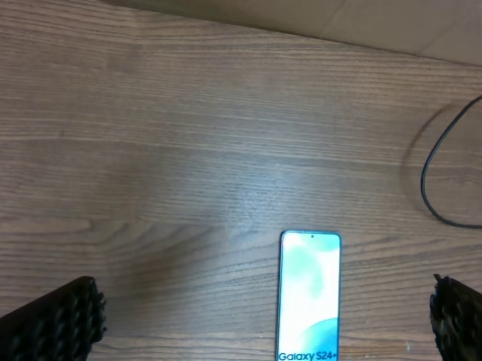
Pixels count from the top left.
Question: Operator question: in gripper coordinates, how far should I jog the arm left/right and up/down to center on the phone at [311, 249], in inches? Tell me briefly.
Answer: The gripper should go 2.5 in right and 6.8 in down.

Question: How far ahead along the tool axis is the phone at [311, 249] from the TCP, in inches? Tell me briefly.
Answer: About 9.7 in along the axis.

